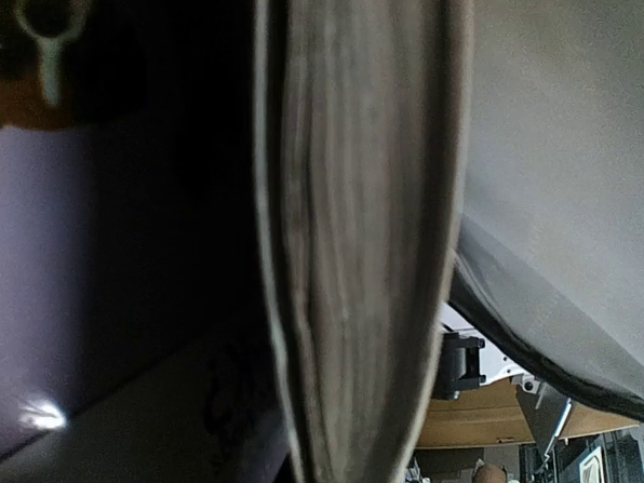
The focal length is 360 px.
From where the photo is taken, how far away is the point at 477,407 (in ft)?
8.146

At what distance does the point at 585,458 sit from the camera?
3.569m

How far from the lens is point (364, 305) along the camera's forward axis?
0.041m

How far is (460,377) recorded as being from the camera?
415mm

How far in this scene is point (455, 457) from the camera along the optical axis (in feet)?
9.158

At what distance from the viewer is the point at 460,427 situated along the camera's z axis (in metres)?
2.526

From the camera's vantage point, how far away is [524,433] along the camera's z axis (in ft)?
8.019
